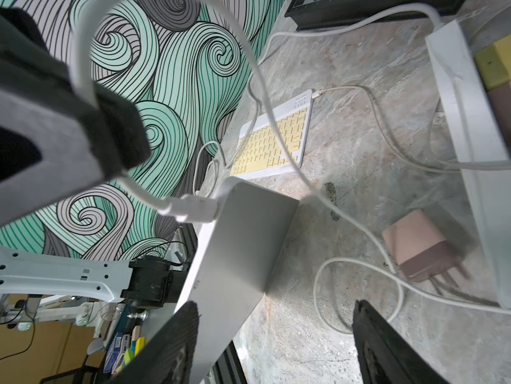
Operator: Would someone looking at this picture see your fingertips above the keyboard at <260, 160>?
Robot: no
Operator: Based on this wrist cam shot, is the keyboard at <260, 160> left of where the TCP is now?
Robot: yes
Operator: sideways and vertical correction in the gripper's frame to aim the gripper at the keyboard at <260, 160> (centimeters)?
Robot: 2.6 centimeters left / 6.2 centimeters down
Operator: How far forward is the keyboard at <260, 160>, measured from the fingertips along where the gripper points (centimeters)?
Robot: 36.6 centimeters
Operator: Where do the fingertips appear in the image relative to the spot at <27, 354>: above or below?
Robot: above
